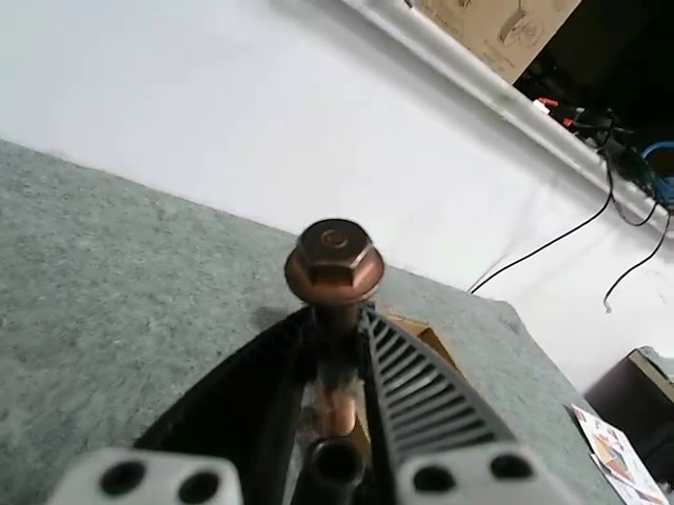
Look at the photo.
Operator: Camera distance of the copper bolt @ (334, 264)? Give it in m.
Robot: 0.109 m, roughly.
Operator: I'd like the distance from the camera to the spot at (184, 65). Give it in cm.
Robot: Its depth is about 41.5 cm.
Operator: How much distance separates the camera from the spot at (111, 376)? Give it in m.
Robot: Somewhere near 0.277 m.
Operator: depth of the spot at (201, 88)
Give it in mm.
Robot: 432 mm or so.
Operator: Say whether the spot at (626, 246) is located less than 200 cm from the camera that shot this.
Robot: Yep.
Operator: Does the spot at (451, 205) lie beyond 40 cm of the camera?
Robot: Yep.
